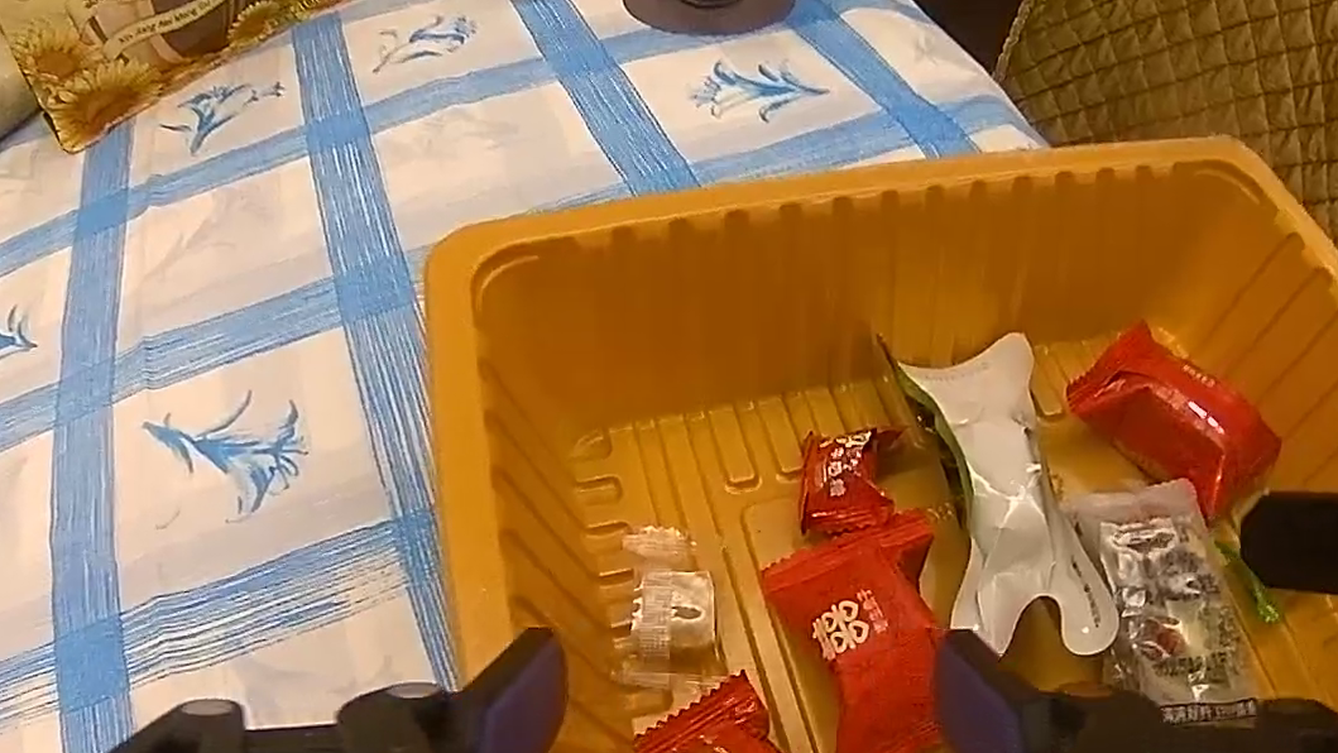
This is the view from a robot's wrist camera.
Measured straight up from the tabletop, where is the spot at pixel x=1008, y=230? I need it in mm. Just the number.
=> 46
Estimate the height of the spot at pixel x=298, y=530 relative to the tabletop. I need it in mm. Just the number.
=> 0
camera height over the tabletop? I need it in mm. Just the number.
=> 234
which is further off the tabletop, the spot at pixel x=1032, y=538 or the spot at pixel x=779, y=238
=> spot at pixel x=779, y=238
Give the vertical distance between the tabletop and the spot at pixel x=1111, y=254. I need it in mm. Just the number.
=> 33
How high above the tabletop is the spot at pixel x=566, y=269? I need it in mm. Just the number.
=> 55
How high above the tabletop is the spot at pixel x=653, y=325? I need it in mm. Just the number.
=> 34
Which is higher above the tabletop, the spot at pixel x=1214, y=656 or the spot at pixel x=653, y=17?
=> spot at pixel x=1214, y=656
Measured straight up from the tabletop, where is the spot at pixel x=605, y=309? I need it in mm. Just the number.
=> 41
